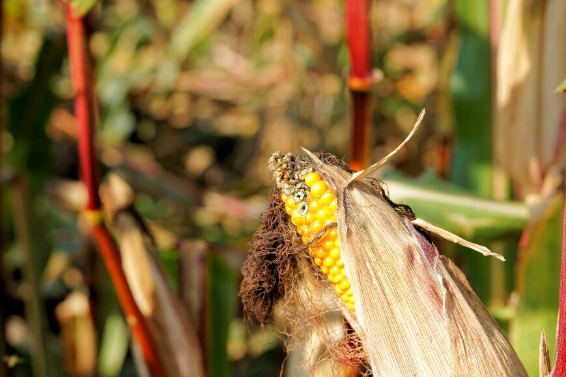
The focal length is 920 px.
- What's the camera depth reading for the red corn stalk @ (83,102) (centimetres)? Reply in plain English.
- Looks like 73 centimetres.
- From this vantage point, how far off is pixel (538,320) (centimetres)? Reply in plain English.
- Somewhere near 70 centimetres.
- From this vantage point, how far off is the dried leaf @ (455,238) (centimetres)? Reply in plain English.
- The dried leaf @ (455,238) sits about 52 centimetres away.
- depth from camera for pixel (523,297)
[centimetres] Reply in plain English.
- Somewhere near 71 centimetres.
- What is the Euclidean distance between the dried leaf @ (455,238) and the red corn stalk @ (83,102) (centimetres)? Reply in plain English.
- They're about 35 centimetres apart.
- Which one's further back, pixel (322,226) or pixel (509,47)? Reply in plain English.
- Pixel (509,47), I'd say.
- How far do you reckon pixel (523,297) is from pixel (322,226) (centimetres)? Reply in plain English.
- roughly 24 centimetres
